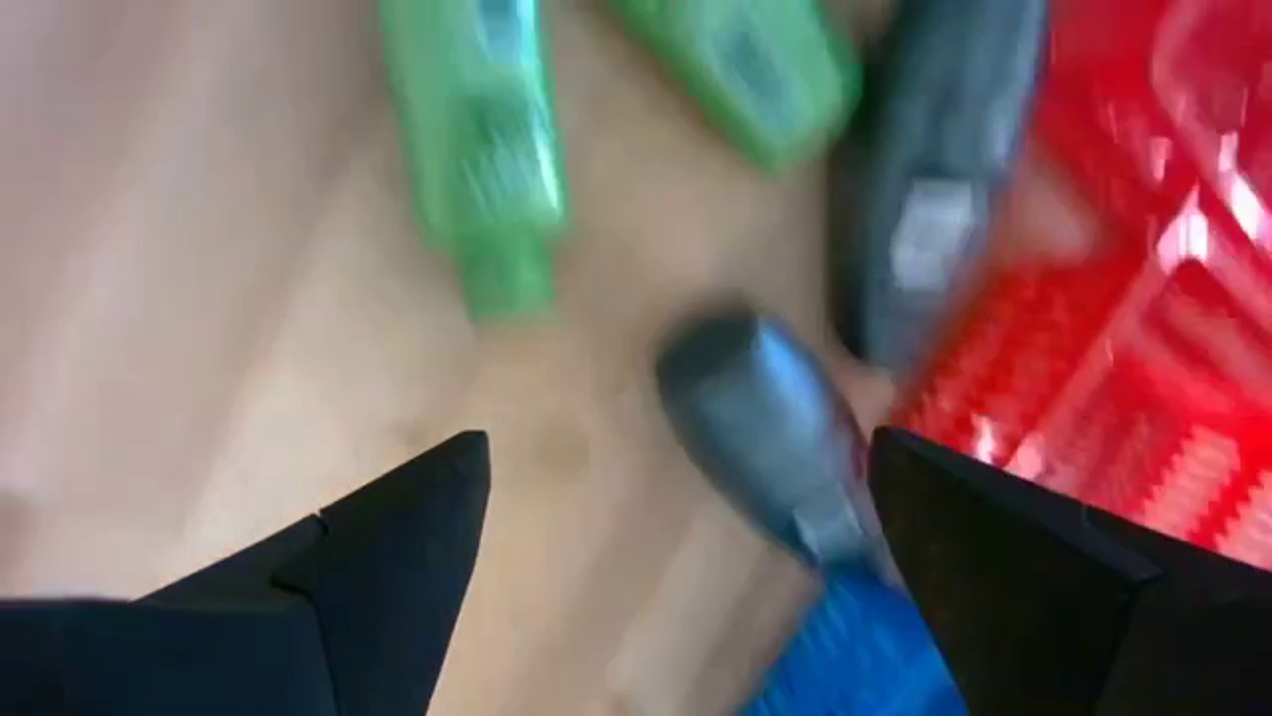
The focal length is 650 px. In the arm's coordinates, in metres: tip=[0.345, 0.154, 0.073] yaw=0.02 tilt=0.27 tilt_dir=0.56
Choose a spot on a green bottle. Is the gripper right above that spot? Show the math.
Green bottle: at (470, 76)
Where the gripper would land: (602, 360)
Error right in the picture ≈ -0.034 m
Error up in the picture ≈ 0.069 m
Picture right, in the arm's axes = (cos(yaw), sin(yaw)) = (cos(0.02), sin(0.02)) = (1.000, 0.020)
Picture up, in the arm's axes = (-sin(yaw), cos(yaw)) = (-0.020, 1.000)
Move = error right * picture right + error up * picture up = -0.034 * (1.000, 0.020) + 0.069 * (-0.020, 1.000) = (-0.035, 0.068) m
Target = tip + move = (0.345, 0.154) + (-0.035, 0.068) = (0.310, 0.222) m
Distance to move = sqrt((-0.035)^2 + 0.068^2) = 0.076 m
Lined up (within 0.02 m)? 0.076 >= 0.02, so no
